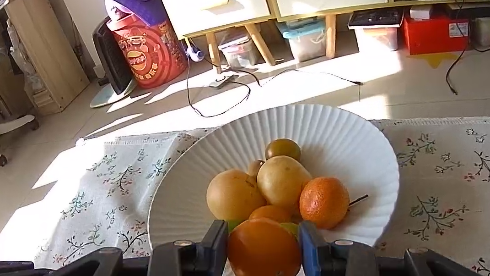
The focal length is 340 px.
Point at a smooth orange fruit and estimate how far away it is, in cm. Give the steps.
Position in the image: (325, 197)
Opposite edges: (301, 194), (347, 209)
Span in pixels = sqrt((347 - 301)**2 + (209 - 194)**2) = 48 px
True span ~ 3.5 cm
Distance from the camera = focal length * true span / span in pixels = 340 * 3.5 / 48 = 24.8 cm
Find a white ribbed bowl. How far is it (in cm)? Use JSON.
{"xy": [340, 145], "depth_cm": 29.4}
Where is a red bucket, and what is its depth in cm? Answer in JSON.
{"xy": [152, 50], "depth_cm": 130.9}
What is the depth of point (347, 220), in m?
0.236
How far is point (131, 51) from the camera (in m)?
1.309
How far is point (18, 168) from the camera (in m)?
1.285
